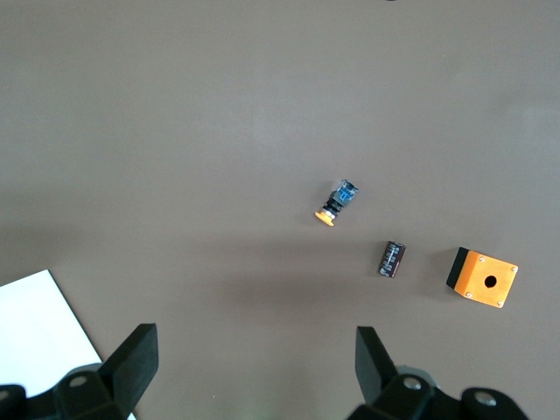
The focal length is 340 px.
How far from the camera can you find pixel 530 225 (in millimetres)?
619

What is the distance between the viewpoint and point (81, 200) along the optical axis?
2.022 ft

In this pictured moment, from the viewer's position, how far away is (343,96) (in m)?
0.59

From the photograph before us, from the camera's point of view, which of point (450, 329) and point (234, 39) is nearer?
point (234, 39)

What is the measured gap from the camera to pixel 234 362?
2.146 ft

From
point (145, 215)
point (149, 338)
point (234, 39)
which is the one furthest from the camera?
point (145, 215)

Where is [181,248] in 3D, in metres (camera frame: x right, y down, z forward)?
(-0.186, 0.070, 0.627)

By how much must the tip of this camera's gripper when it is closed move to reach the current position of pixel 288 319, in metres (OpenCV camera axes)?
(0.022, 0.146, 0.479)

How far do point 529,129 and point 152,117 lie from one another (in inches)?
26.45

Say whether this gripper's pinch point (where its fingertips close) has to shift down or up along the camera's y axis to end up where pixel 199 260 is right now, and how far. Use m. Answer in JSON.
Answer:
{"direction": "down", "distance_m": 0.031}

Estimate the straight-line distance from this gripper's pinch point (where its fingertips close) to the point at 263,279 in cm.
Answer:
47.5

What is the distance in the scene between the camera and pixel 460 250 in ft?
2.04

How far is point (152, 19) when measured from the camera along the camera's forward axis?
0.58m

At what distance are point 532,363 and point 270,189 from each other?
0.61 meters

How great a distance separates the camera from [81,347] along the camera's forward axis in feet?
2.03

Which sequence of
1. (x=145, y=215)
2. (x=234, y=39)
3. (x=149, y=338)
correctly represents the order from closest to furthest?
1. (x=149, y=338)
2. (x=234, y=39)
3. (x=145, y=215)

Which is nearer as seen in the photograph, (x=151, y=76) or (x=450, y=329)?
(x=151, y=76)

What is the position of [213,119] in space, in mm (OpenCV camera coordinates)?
(-121, -163, 598)

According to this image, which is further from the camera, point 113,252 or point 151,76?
point 113,252

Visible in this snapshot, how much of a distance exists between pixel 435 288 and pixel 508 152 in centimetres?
27.9

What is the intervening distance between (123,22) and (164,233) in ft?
1.23

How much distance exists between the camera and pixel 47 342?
1.814 ft

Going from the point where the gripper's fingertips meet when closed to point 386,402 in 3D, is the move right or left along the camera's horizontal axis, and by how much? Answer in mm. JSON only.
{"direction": "right", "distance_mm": 41}

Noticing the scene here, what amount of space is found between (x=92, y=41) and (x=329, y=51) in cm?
41.2

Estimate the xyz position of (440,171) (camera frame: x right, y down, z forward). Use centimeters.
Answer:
(28.5, -7.3, 60.7)

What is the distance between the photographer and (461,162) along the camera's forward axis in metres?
0.60

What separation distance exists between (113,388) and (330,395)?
0.64 meters
